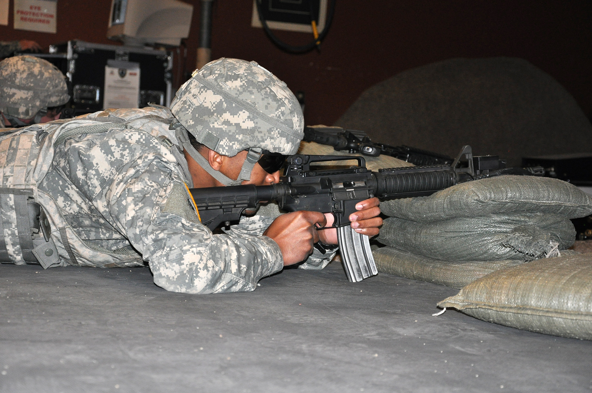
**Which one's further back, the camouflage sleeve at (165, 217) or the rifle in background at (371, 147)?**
rifle in background

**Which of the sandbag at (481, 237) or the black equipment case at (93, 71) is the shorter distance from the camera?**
sandbag

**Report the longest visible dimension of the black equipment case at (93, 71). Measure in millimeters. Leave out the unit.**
631

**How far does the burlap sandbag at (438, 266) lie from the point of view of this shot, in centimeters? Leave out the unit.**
197.0

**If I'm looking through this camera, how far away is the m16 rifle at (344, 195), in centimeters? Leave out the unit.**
192.6

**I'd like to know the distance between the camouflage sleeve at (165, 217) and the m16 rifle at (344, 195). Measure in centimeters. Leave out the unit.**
47.6

